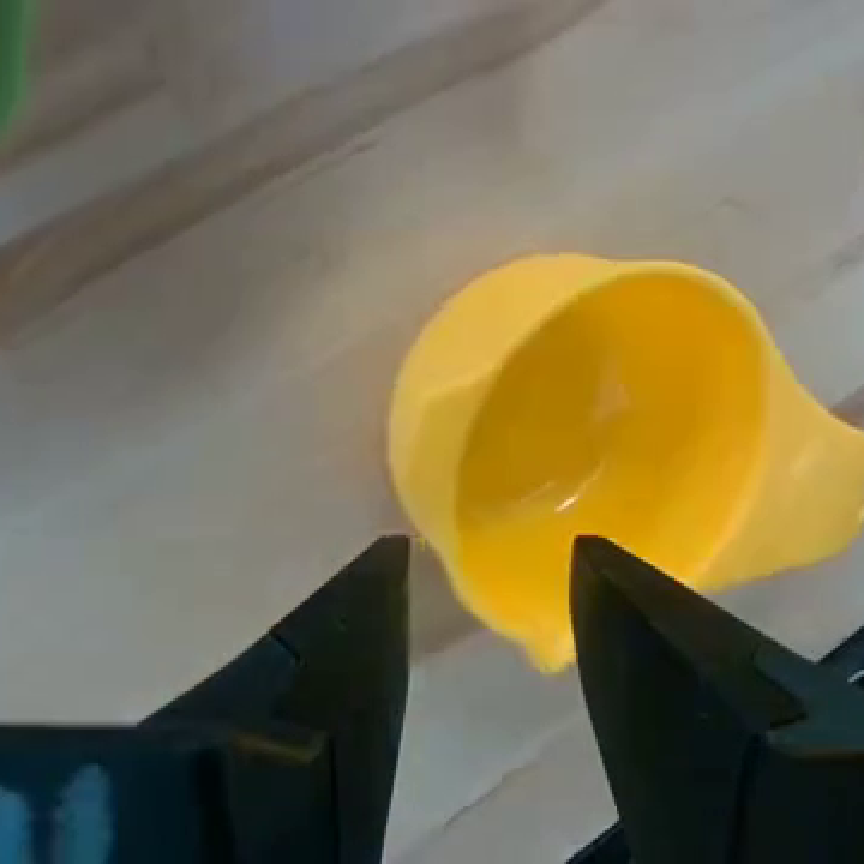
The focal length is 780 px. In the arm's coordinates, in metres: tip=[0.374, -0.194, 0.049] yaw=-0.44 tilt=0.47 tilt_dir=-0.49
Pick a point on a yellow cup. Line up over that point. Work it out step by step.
Yellow cup: pixel (608, 416)
Spot straight below the gripper: (434, 514)
Offset right in the picture ≈ 0.054 m
Offset up in the picture ≈ 0.000 m
Picture right, in the arm's axes = (cos(yaw), sin(yaw)) = (cos(-0.44), sin(-0.44)) = (0.905, -0.426)
Picture up, in the arm's axes = (-sin(yaw), cos(yaw)) = (0.426, 0.905)
Move = offset right · picture right + offset up · picture up = 0.054 · (0.905, -0.426) + 0.000 · (0.426, 0.905) = (0.049, -0.023) m
Target = tip + move = (0.374, -0.194) + (0.049, -0.023) = (0.423, -0.217) m
Length of the move = √(0.049² + (-0.023)²) = 0.054 m
Lined up to begin with (within 0.02 m)? 0.054 ≥ 0.02, so no
